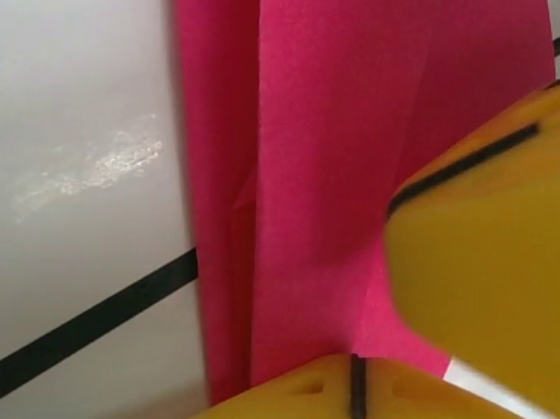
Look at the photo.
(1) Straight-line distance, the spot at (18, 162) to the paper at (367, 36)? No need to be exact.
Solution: The real-world distance between the spot at (18, 162) and the paper at (367, 36) is approximately 55 mm.
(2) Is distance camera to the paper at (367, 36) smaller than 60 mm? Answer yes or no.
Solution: no
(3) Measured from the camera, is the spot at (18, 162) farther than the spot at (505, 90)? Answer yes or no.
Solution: no
